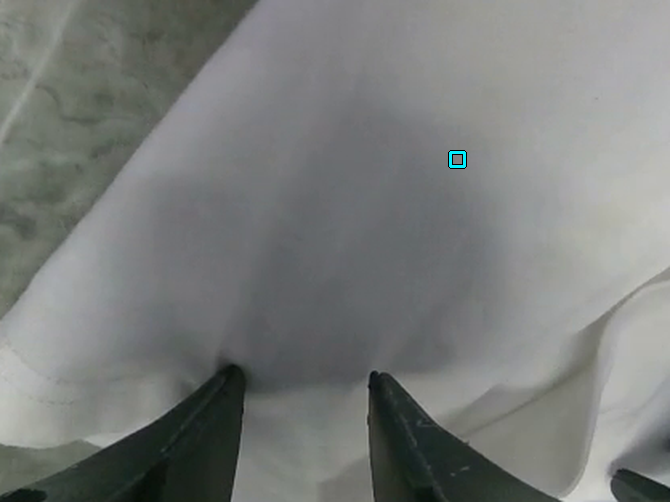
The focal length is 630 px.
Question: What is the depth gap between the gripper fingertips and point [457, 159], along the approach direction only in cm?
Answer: 2.3

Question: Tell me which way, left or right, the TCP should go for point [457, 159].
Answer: right

